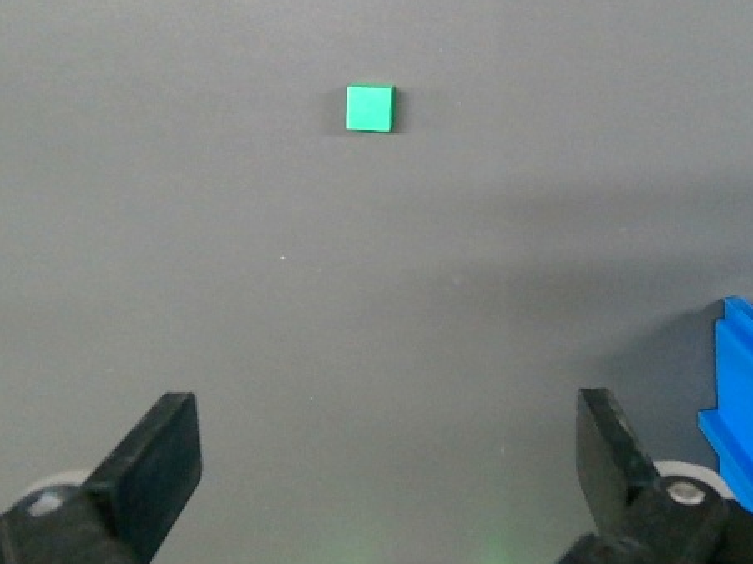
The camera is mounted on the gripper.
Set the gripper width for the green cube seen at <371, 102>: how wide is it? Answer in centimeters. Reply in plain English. Width-wise, the green cube seen at <371, 102> comes in at 3.7 cm.
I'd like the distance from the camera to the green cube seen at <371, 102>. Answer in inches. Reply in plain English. The camera is separated from the green cube seen at <371, 102> by 20.6 in.
